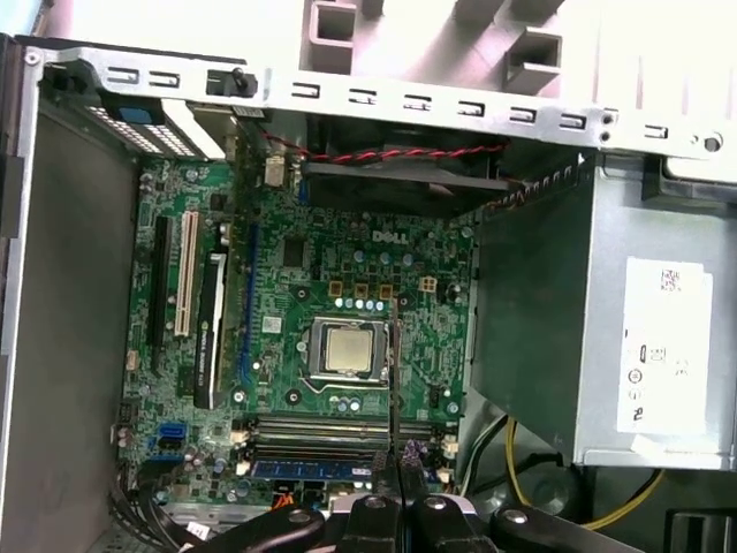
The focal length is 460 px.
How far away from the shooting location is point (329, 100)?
0.177 m

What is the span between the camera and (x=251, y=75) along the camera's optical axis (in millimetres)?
174

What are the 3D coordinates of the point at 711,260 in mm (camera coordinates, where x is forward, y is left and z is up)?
(208, -159, 10)

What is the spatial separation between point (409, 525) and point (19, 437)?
7.91 inches

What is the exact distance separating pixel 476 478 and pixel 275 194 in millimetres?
264

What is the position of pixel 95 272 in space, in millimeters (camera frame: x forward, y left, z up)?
(272, 164, 6)

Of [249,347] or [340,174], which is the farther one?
[249,347]

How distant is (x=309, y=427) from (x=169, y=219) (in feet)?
0.585

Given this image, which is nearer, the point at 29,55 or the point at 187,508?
the point at 29,55

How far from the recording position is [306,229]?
333mm

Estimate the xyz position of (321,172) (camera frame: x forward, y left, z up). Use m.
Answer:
(0.191, 0.019, 0.046)

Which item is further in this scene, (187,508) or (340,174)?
(187,508)

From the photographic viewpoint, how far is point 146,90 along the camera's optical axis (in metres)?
0.171

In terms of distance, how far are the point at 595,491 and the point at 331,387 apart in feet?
0.701

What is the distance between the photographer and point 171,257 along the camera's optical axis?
1.048 feet

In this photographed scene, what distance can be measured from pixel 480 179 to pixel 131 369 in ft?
0.870

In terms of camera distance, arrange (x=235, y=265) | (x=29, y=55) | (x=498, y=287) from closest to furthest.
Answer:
(x=29, y=55), (x=235, y=265), (x=498, y=287)

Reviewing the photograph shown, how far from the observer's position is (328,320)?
32.9cm

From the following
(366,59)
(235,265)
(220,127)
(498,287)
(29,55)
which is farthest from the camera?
(366,59)

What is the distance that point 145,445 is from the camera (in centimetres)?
31.9

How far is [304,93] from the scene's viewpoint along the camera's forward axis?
0.176 metres

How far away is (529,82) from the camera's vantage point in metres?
0.337

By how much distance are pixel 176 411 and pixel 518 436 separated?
258 millimetres
